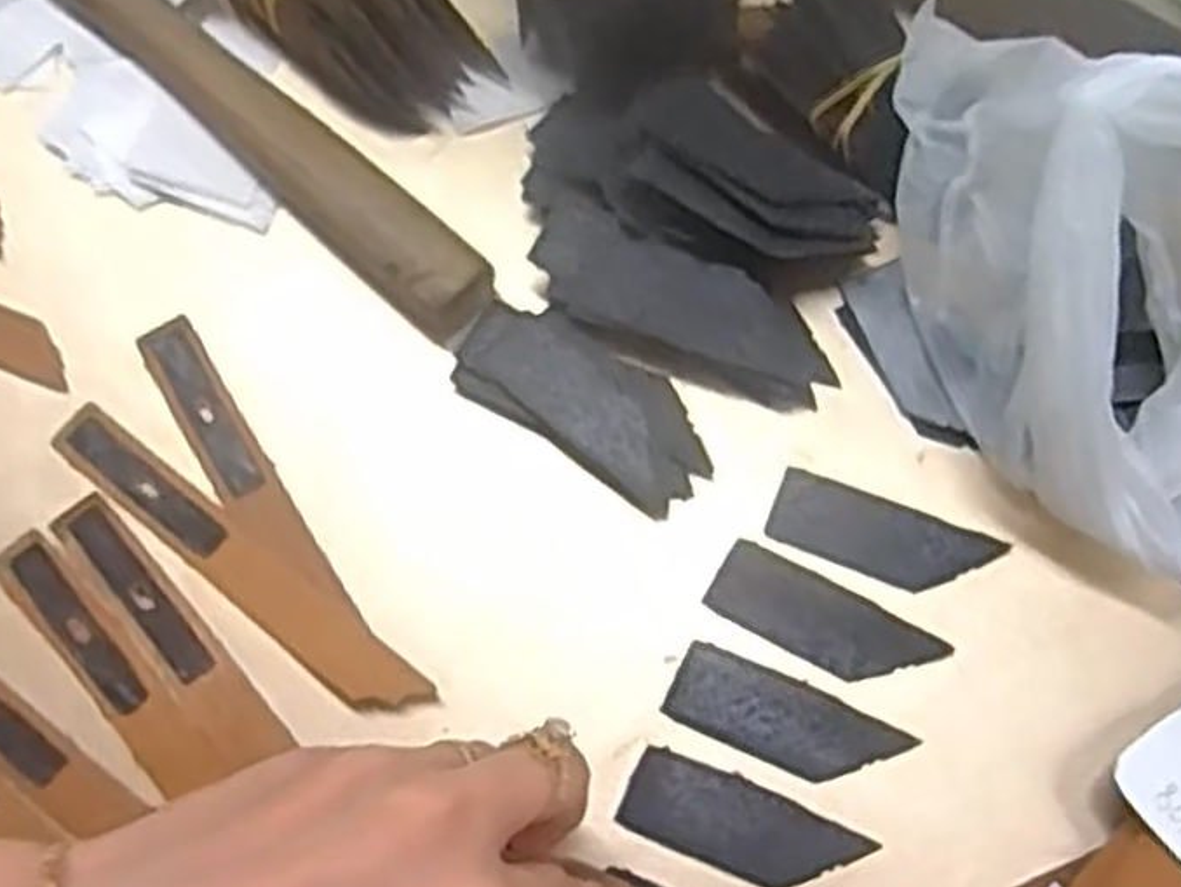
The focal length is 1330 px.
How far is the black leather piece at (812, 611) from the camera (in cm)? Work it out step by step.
Endpoints: (726, 556), (935, 663)
Physical span: about 6.5 cm
Apparent span = sqrt((935 - 726)^2 + (663 - 556)^2) = 235 px
Depth = focal length * physical span / apparent span = 1330 * 6.5 / 235 = 36.8 cm
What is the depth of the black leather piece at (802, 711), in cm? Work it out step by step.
Endpoints: (685, 655), (909, 751)
Physical span: about 6.6 cm
Apparent span = sqrt((909 - 685)^2 + (751 - 655)^2) = 244 px
Depth = focal length * physical span / apparent span = 1330 * 6.6 / 244 = 36.0 cm
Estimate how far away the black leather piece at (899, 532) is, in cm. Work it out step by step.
Endpoints: (780, 482), (999, 558)
Physical span: about 6.6 cm
Apparent span = sqrt((999 - 780)^2 + (558 - 482)^2) = 232 px
Depth = focal length * physical span / apparent span = 1330 * 6.6 / 232 = 37.8 cm
